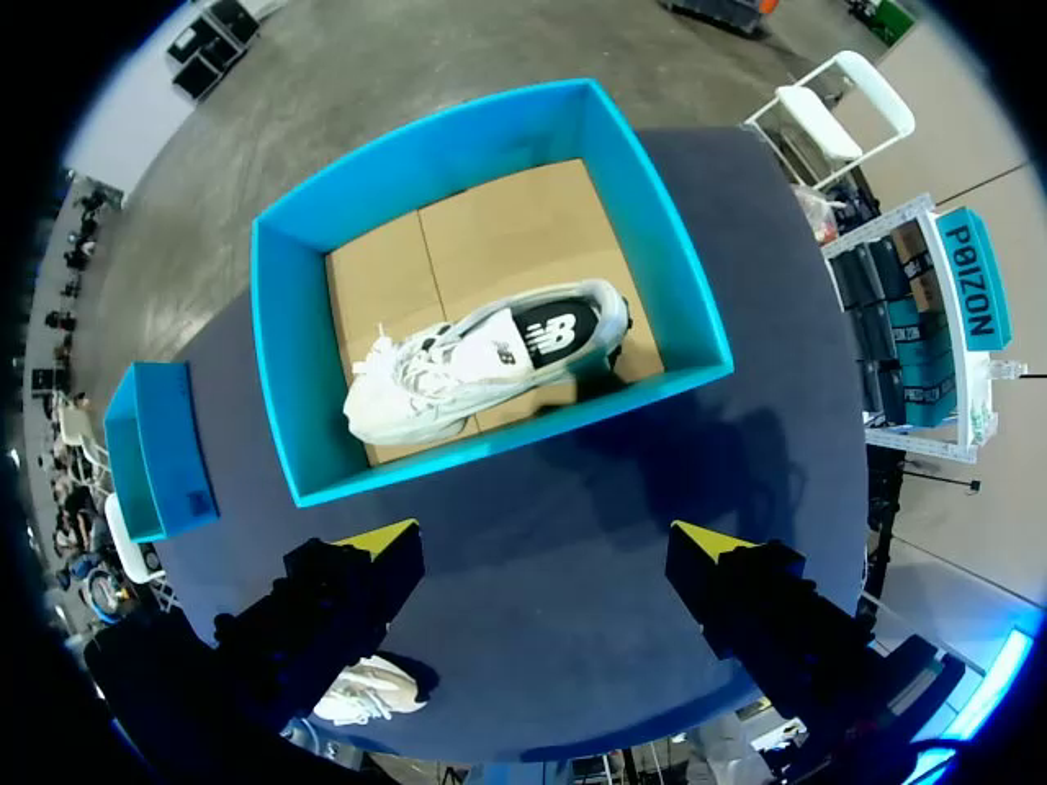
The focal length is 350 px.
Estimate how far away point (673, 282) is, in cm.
26.3
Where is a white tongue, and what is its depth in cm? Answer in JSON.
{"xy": [493, 352], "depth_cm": 26.3}
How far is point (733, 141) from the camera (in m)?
0.35
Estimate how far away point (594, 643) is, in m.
0.37
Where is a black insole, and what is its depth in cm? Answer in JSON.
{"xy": [553, 327], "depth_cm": 31.4}
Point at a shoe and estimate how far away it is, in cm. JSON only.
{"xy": [416, 391], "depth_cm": 27.5}
